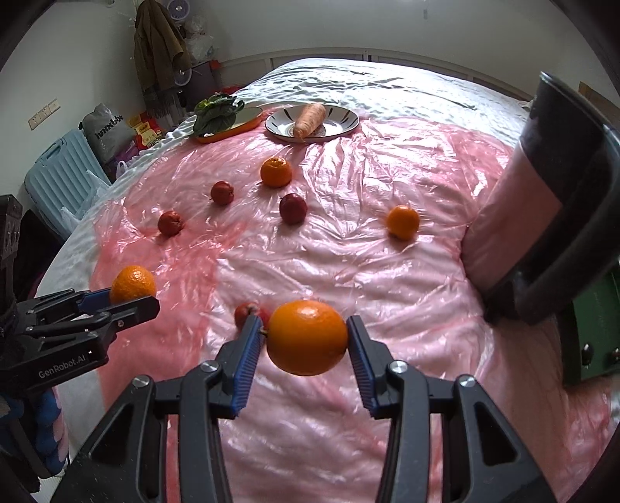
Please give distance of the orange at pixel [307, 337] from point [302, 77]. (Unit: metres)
Around 0.952 metres.
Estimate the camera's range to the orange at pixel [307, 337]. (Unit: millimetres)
The camera is 102 millimetres from the orange at pixel [307, 337].
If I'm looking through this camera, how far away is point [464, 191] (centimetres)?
About 27.6 centimetres.
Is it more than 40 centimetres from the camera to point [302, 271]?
No.
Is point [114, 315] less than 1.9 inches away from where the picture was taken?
No.
